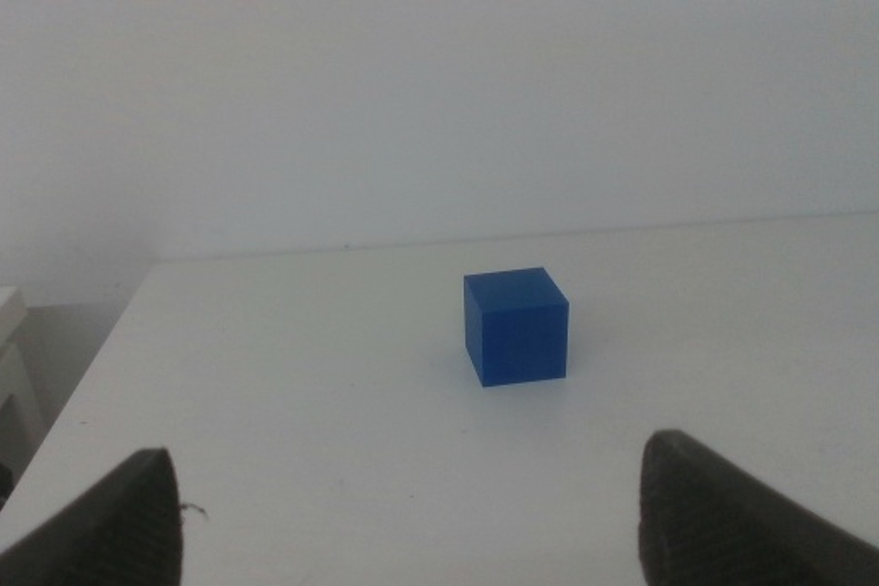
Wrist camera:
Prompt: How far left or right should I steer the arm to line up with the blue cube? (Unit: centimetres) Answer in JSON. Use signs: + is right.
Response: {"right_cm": 6.5}

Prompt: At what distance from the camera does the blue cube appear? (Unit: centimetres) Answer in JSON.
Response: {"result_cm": 42.0}

